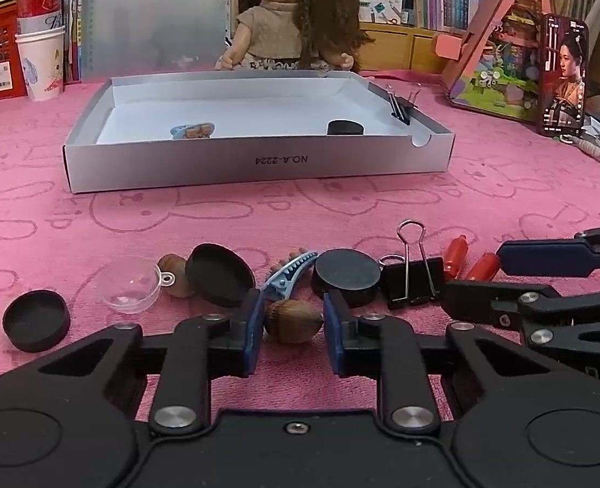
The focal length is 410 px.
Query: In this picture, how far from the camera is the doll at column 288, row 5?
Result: That's 476 mm.
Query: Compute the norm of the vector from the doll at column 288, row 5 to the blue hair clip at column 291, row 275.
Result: My estimate is 438 mm.
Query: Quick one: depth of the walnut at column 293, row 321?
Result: I'd estimate 154 mm.
